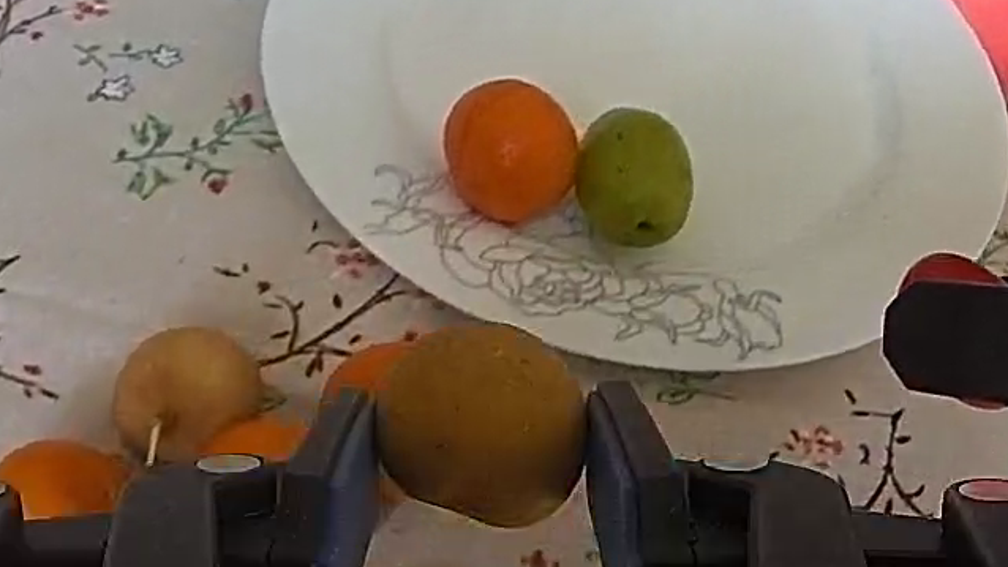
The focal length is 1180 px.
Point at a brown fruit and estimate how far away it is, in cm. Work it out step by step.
Position in the image: (477, 417)
Endpoints: (454, 509), (516, 328)
Size in pixels = √((516 - 454)² + (509 - 328)²) = 191 px
Real size ≈ 2.4 cm
Depth = focal length · real size / size in pixels = 1180 · 2.4 / 191 = 14.8 cm
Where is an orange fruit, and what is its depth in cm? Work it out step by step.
Position in the image: (512, 146)
Endpoints: (510, 79), (510, 223)
Size in pixels = 223 - 79 = 144 px
Real size ≈ 3.3 cm
Depth = focal length · real size / size in pixels = 1180 · 3.3 / 144 = 27.0 cm
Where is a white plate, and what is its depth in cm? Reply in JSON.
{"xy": [828, 89], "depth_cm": 33.8}
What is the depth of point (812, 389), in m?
0.266
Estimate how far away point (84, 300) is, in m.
0.252
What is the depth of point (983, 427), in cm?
26.7
